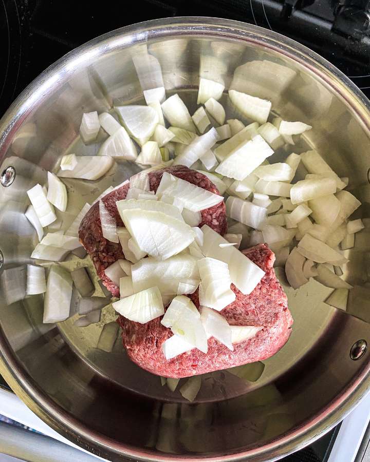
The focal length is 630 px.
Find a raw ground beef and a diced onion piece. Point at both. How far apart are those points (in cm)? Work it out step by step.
Raw ground beef: at (235, 314), depth ≈ 43.1 cm
Diced onion piece: at (157, 232), depth ≈ 42.0 cm
Offset across the image ≈ 7.8 cm
Depth offset = 43.1 − 42.0 = 1.1 cm
Total distance = √(offset across the image² + depth offset²) = √(7.8² + 1.1²) = 7.9 cm
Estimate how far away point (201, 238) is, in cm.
43.8
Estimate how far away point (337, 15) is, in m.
0.478
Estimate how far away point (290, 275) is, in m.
0.487
